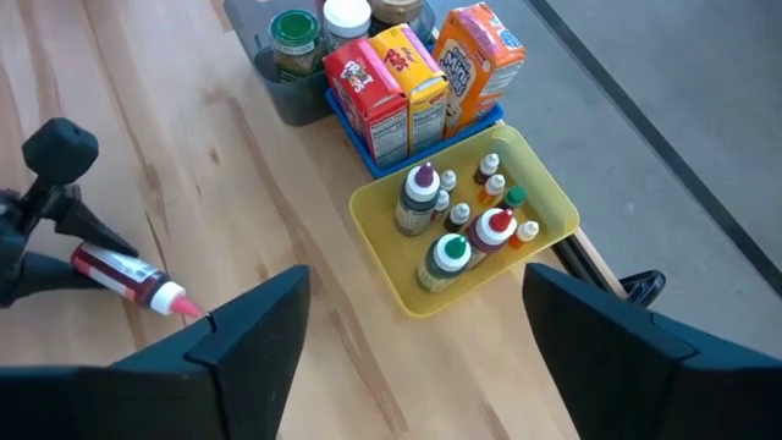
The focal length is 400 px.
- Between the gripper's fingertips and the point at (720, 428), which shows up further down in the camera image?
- the point at (720, 428)
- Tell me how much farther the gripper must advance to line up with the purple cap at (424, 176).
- about 21.6 cm
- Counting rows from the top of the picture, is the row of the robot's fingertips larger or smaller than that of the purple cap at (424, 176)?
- larger
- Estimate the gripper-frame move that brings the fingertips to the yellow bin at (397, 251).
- left 0.1 cm, down 11.8 cm, forward 27.6 cm
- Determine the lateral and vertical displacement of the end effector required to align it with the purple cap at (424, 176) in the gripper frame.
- right 1.9 cm, down 2.5 cm
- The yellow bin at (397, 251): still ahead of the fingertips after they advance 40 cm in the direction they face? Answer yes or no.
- no
